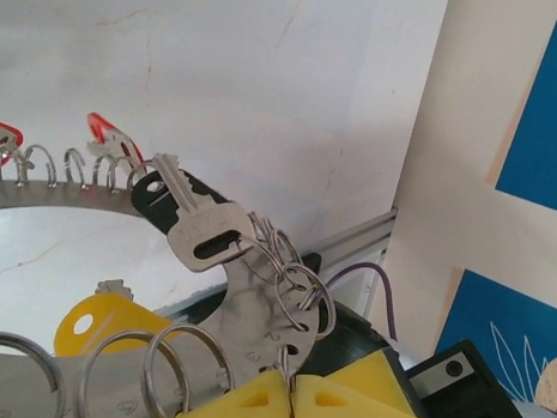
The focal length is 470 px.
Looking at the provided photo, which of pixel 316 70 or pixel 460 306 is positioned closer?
pixel 316 70

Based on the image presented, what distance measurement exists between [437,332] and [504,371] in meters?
0.108

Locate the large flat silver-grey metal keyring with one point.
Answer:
[23, 195]

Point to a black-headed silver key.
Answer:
(197, 231)

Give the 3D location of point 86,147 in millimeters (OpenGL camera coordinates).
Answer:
(-116, 37, -289)

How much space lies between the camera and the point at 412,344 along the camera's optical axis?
2.486ft

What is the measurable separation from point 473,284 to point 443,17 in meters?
0.369

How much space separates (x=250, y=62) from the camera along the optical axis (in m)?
0.370

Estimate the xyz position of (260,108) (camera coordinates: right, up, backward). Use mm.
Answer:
(-15, 84, -398)

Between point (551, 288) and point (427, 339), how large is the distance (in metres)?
0.207

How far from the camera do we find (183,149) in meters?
0.349

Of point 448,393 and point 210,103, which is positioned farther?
point 210,103

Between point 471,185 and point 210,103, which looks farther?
point 471,185

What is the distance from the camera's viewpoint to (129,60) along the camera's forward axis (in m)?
0.291

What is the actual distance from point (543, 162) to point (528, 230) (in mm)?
92

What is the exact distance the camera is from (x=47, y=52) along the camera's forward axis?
252 millimetres

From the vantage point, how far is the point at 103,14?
0.268m

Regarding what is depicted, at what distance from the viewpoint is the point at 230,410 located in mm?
75

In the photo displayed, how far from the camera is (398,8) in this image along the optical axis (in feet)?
1.673
